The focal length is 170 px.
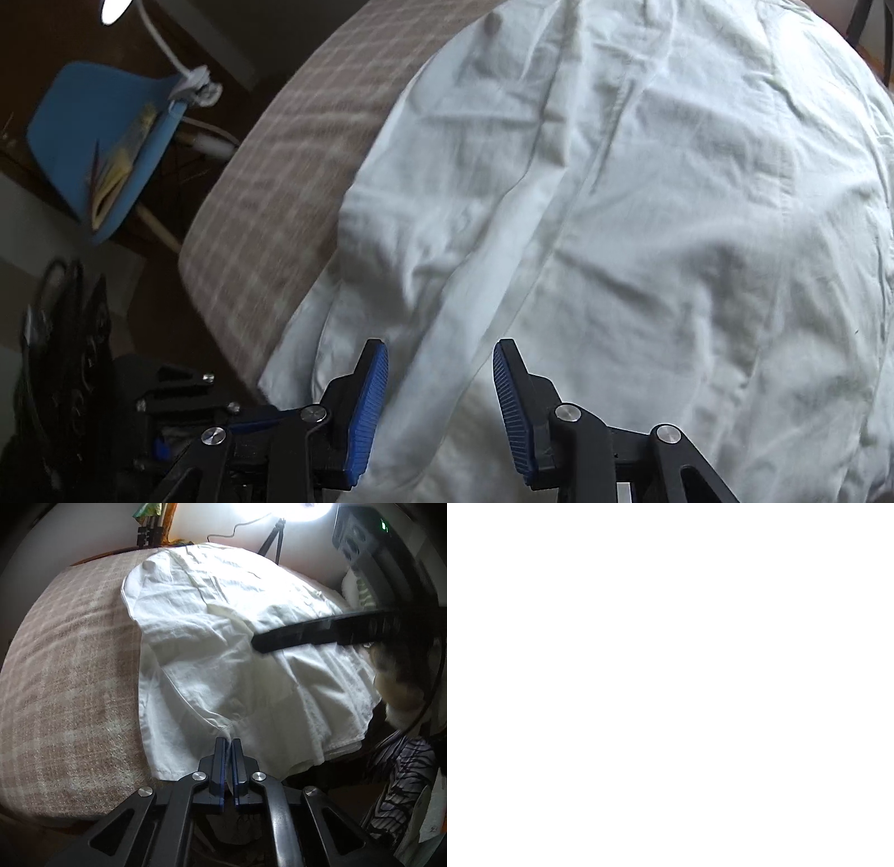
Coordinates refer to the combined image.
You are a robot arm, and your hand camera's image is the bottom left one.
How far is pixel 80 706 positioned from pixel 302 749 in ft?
0.670

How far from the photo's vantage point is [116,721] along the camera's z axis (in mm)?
118

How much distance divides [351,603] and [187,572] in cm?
88.2

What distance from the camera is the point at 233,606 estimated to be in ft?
0.715

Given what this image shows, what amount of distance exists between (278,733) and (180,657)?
0.112 metres

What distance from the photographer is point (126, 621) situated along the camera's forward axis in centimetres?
16.5

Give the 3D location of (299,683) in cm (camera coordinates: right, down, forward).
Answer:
(8.1, -1.5, 17.6)

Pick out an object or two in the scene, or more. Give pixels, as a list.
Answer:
- beige checked blanket [70,671]
- black tripod [267,544]

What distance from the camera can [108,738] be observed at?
0.360ft

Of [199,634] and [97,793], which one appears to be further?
[199,634]

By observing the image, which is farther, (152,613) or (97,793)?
(152,613)

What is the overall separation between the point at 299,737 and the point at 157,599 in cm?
22.4

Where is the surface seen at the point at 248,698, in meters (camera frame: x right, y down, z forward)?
(0.020, 0.001, 0.151)

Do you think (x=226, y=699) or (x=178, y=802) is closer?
(x=178, y=802)

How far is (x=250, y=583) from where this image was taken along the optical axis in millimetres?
278

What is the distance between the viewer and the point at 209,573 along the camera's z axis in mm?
257

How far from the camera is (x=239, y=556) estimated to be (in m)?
0.362

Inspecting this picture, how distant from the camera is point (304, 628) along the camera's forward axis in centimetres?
9.4
